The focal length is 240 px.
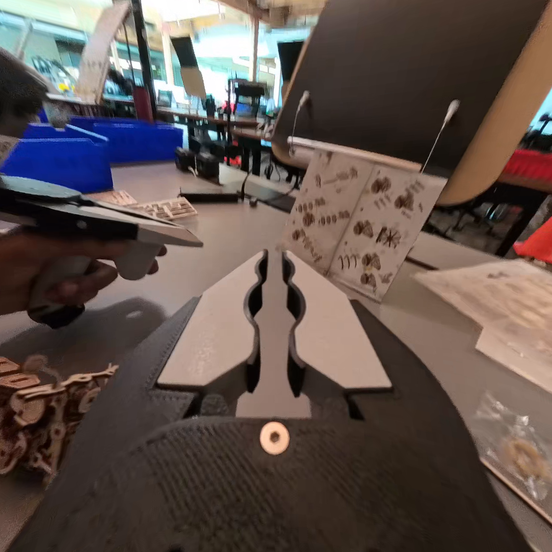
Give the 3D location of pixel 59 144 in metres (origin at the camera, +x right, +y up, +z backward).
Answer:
(-0.405, 0.249, -0.442)

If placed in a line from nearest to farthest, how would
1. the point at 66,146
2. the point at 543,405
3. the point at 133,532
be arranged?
1. the point at 133,532
2. the point at 543,405
3. the point at 66,146

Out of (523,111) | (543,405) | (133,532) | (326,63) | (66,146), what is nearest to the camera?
(133,532)

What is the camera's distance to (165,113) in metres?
2.645

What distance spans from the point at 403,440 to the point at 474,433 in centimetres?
20.7

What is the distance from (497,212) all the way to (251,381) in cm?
432.5

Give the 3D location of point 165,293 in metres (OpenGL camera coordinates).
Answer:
(-0.133, -0.020, -0.287)

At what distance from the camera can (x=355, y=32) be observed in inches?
13.73

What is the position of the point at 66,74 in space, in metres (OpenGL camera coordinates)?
(-3.468, 3.337, -3.889)

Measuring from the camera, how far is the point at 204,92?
2356 mm

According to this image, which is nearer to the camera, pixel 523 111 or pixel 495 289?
pixel 523 111

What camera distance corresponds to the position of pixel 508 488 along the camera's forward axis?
16.3 cm

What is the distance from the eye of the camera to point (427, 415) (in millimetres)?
58

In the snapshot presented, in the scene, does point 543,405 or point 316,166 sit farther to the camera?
point 316,166

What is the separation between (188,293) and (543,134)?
2.166 metres

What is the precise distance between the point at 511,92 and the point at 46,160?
27.90 inches

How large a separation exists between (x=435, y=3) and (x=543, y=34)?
0.133 metres

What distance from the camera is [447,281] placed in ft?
1.230

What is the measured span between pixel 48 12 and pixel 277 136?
6.546 metres

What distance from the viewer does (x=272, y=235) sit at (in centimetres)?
44.4

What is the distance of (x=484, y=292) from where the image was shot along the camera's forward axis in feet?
1.179

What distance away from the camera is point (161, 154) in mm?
828

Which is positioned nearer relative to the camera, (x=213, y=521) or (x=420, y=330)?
(x=213, y=521)
